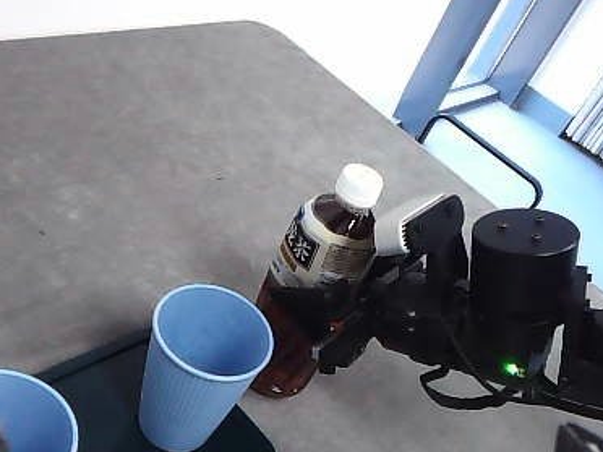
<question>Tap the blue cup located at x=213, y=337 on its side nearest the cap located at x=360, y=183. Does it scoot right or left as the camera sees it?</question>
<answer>left</answer>
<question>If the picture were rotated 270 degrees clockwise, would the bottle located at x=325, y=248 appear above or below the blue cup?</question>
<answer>above</answer>
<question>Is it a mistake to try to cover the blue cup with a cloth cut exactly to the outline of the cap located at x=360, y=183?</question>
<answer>yes</answer>
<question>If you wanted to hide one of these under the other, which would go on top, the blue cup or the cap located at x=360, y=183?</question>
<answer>the blue cup</answer>
